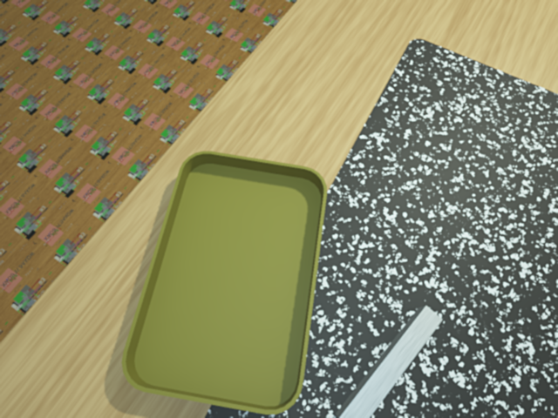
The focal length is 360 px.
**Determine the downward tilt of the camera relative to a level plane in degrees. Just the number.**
68

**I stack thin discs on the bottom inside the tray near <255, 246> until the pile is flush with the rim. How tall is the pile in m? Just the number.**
0.018

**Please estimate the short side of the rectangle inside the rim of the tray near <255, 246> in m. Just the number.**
0.124

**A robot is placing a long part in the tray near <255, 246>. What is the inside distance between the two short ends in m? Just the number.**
0.189

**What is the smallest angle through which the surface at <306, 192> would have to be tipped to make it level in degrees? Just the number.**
0

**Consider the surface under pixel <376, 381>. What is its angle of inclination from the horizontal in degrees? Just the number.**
0

